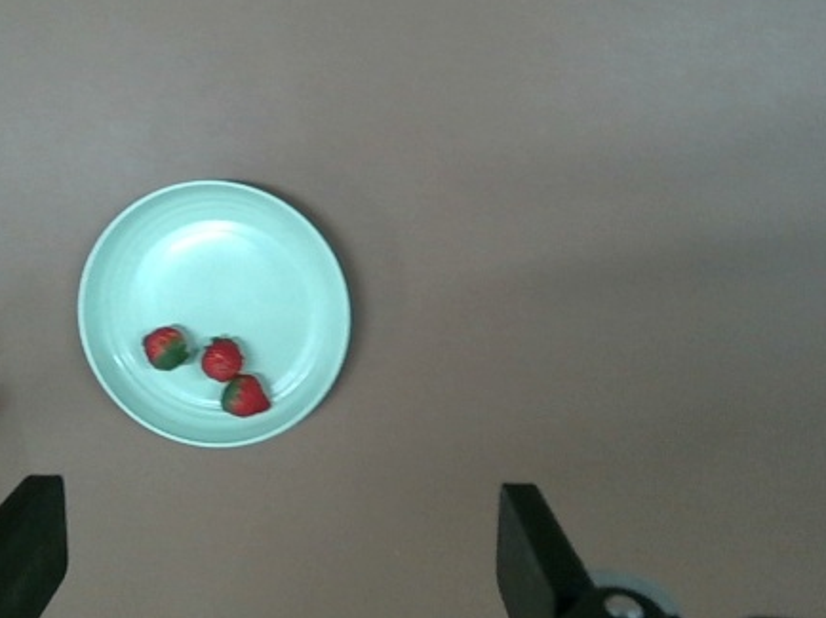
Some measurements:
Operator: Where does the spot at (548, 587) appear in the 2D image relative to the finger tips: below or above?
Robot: In the 2D image, the spot at (548, 587) is below the finger tips.
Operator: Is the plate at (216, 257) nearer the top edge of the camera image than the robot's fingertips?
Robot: Yes.
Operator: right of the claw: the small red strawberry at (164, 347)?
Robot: no
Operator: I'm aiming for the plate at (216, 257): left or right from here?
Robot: The plate at (216, 257) lies to the gripper's left.
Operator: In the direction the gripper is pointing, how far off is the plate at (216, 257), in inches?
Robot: Looking down the gripper's axis, the fingertips are behind the plate at (216, 257) by 15.4 in.
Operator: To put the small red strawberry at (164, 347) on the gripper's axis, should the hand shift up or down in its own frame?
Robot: To aim directly at the small red strawberry at (164, 347), the end effector must shift, in its own frame, down.
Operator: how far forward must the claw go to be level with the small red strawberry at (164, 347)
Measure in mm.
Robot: In the gripper's forward direction, the gap from the tips to the small red strawberry at (164, 347) measures 368 mm.
